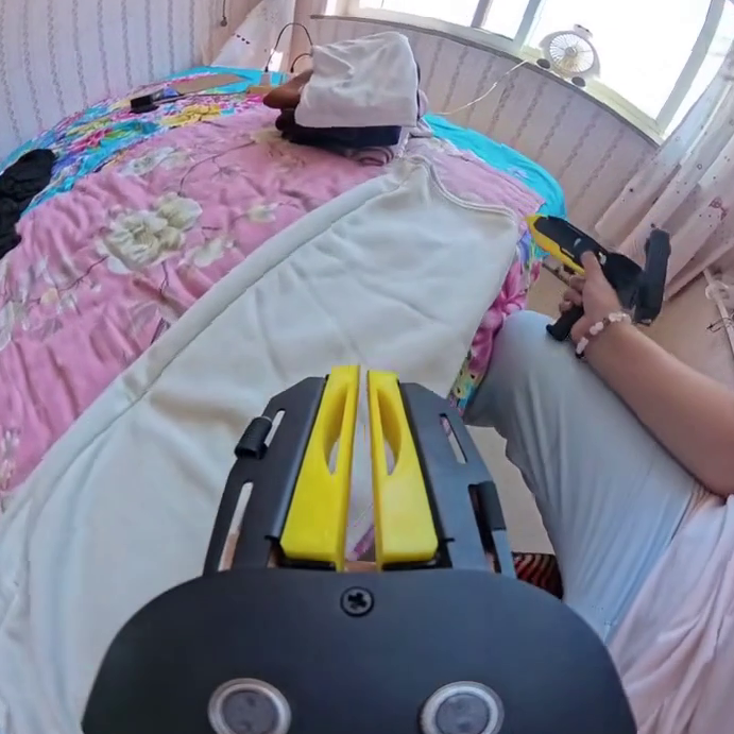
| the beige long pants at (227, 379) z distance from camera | 29 cm |
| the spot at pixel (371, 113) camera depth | 52 cm |
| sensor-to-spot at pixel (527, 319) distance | 48 cm |
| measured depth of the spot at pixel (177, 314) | 35 cm |
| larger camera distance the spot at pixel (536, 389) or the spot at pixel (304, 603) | the spot at pixel (536, 389) |
